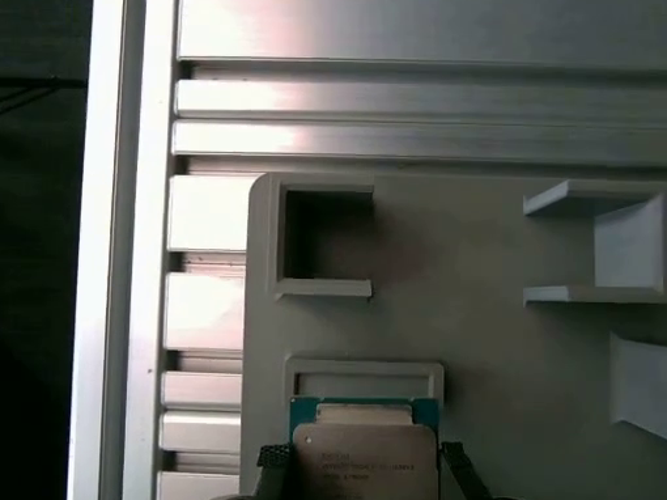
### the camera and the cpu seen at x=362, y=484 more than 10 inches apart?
no

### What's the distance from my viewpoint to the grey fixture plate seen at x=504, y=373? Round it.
The distance from the camera to the grey fixture plate seen at x=504, y=373 is 8 inches.

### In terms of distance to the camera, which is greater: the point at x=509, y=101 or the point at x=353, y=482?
Ranking the point at x=509, y=101 and the point at x=353, y=482 by depth, the farther comes out as the point at x=509, y=101.

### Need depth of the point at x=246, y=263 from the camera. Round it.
The camera sees the point at x=246, y=263 at a depth of 8 inches.

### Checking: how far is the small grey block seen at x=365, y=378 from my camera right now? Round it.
The range from the camera to the small grey block seen at x=365, y=378 is 7 inches.

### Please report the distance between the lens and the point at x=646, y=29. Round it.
The range from the camera to the point at x=646, y=29 is 8 inches.

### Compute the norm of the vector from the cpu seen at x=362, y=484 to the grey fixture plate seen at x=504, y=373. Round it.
Measured in 3D, the distance from the cpu seen at x=362, y=484 to the grey fixture plate seen at x=504, y=373 is 3 inches.

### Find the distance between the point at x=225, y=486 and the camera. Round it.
The distance from the camera to the point at x=225, y=486 is 8 inches.

